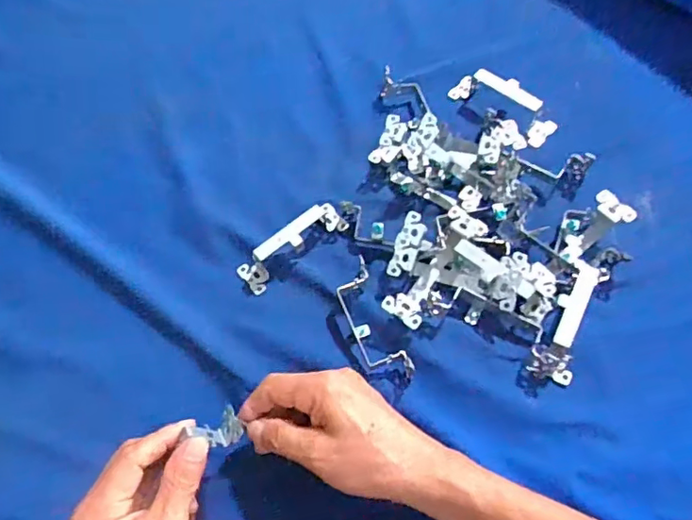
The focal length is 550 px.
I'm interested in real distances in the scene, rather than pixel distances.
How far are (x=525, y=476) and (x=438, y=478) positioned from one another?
0.11 metres

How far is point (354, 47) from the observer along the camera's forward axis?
0.62m

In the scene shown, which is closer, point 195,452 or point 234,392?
point 195,452

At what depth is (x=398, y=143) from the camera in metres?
0.50

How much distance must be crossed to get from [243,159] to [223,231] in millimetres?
88

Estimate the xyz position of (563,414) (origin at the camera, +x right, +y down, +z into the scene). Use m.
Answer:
(0.168, 0.120, 0.431)

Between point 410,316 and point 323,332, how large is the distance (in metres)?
0.07

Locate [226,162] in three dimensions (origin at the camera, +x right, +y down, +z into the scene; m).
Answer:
(-0.119, -0.096, 0.551)

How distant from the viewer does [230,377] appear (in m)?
0.45

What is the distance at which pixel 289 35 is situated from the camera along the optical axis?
64.6 cm

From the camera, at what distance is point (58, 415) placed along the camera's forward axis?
0.44 metres

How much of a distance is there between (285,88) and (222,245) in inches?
7.70

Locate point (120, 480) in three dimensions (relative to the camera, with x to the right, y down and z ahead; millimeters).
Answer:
(-141, 137, 335)

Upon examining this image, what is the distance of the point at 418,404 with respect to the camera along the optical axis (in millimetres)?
428

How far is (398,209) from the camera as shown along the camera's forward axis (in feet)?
1.67

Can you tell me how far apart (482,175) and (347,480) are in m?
0.28

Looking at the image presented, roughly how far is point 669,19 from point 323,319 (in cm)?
47.7

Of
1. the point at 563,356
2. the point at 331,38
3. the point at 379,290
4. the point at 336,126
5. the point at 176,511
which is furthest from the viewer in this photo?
the point at 331,38

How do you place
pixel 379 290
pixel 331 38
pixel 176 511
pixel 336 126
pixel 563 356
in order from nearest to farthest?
pixel 176 511 → pixel 563 356 → pixel 379 290 → pixel 336 126 → pixel 331 38

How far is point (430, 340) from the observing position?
447mm

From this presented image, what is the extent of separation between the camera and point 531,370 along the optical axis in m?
0.43

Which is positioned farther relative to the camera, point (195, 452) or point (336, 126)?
point (336, 126)

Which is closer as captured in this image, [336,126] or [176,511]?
[176,511]
